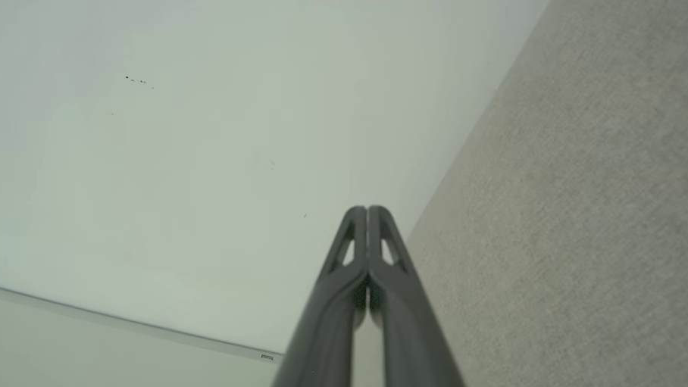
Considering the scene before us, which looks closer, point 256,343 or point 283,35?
point 283,35

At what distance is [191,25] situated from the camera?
579mm

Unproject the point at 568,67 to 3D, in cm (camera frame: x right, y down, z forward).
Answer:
(16.9, -9.5, 26.6)

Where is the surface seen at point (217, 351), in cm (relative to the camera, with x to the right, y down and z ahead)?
(-37.6, 47.1, 111.0)

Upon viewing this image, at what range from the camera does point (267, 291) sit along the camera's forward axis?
96.2cm

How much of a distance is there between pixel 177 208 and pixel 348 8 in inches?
21.82

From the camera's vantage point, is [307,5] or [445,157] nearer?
[307,5]

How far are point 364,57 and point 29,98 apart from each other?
61.7cm

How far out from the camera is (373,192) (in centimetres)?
72.3

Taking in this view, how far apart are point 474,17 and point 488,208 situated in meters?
0.334

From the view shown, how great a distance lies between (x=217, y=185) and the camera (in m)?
0.769

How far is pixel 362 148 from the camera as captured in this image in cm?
66.6

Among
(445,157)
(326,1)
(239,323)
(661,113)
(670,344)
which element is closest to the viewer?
(670,344)

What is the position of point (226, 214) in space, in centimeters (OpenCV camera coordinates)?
(-25.3, 4.5, 81.3)

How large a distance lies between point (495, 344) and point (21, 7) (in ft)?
2.652

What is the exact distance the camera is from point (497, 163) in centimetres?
33.0

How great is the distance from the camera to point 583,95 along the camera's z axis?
0.240 meters

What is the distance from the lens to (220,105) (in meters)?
0.656

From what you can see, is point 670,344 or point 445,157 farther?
point 445,157

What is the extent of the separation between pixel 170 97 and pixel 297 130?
22.7 centimetres

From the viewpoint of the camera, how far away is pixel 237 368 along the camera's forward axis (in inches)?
41.95

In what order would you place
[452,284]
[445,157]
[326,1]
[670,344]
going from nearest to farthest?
[670,344] < [452,284] < [326,1] < [445,157]

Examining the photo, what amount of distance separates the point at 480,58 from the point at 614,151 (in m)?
0.395
